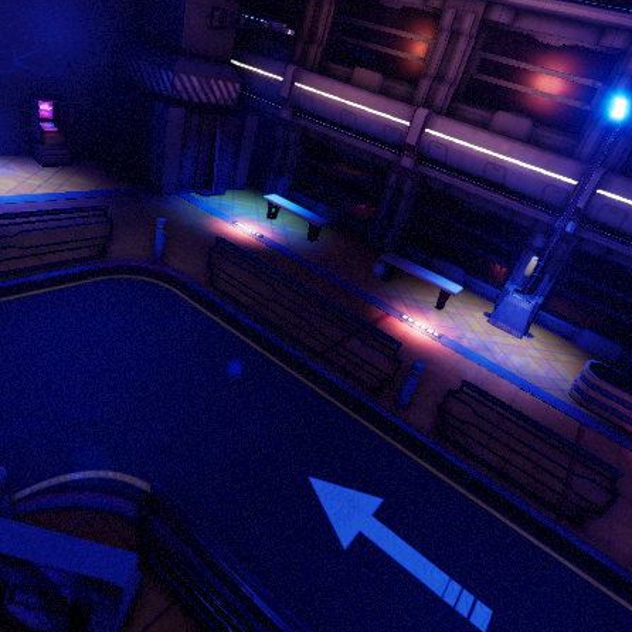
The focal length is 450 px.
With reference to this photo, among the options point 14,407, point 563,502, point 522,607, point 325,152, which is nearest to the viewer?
point 522,607

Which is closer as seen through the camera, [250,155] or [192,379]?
[192,379]

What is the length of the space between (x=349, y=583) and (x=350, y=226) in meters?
13.1

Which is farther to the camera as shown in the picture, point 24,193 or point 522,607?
point 24,193

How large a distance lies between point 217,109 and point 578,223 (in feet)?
39.4

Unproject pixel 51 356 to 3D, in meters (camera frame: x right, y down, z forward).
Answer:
(-4.46, 0.68, 7.68)

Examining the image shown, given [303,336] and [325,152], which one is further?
[325,152]

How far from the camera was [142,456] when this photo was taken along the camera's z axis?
21.2 ft

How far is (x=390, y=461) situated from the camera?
7684mm

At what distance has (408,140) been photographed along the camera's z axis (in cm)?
1359

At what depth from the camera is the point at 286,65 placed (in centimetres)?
1540

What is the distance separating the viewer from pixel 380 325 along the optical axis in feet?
37.1

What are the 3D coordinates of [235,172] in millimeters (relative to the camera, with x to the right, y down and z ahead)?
(-3040, -5484, 17224)

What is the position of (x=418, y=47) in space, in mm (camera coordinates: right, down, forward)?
(3202, -8357, 14009)

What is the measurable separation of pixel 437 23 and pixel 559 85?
4.11 meters

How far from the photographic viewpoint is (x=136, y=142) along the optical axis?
14997mm

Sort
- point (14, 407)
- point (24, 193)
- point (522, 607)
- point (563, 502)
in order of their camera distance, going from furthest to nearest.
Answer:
1. point (24, 193)
2. point (563, 502)
3. point (14, 407)
4. point (522, 607)

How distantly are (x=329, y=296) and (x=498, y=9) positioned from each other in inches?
359

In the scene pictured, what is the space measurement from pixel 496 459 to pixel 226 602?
17.4 feet

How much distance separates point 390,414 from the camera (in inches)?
332

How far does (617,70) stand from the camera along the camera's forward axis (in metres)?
11.4

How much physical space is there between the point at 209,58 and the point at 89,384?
12209mm

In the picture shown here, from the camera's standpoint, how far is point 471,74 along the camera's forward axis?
13.3 m
